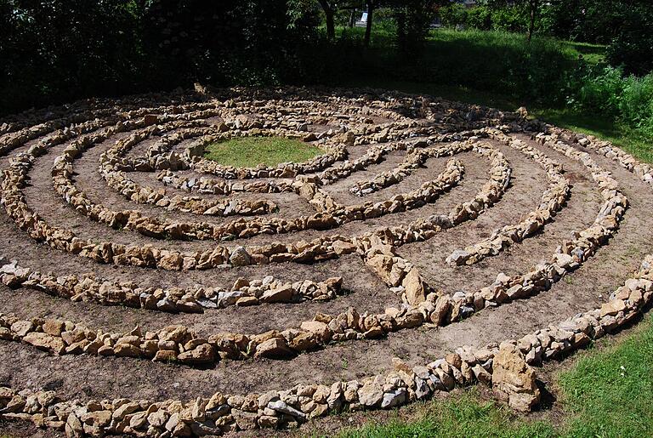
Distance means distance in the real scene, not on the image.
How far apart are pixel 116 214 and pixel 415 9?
2111cm

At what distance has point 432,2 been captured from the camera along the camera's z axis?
28234 millimetres

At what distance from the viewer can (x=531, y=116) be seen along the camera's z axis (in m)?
20.4

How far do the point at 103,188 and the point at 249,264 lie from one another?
5594 mm

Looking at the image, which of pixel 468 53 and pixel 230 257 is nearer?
pixel 230 257

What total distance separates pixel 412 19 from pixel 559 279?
20927 mm

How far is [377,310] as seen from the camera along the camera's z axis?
8727 mm

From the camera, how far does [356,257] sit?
33.8ft

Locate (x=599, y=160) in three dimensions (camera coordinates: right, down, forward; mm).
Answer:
(7687, -1650, 15781)

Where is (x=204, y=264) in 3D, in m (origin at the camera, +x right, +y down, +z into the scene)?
(-2.12, 0.78, 9.73)

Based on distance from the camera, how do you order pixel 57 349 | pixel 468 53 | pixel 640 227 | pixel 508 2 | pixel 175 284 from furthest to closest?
1. pixel 508 2
2. pixel 468 53
3. pixel 640 227
4. pixel 175 284
5. pixel 57 349

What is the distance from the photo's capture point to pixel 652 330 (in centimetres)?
811

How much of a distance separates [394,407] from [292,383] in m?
1.31

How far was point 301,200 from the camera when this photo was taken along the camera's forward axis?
42.4 ft

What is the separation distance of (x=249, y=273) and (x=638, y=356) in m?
5.98

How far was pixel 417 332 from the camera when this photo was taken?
8.09 m

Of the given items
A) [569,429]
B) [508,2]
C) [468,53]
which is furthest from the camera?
[508,2]

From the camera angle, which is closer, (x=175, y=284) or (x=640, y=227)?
(x=175, y=284)

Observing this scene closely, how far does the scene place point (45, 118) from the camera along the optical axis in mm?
19000

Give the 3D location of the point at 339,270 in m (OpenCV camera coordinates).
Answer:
(0.23, 0.91, 9.89)

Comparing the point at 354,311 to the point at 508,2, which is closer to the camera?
the point at 354,311

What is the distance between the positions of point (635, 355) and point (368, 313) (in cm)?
369

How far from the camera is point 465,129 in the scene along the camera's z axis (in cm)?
1836
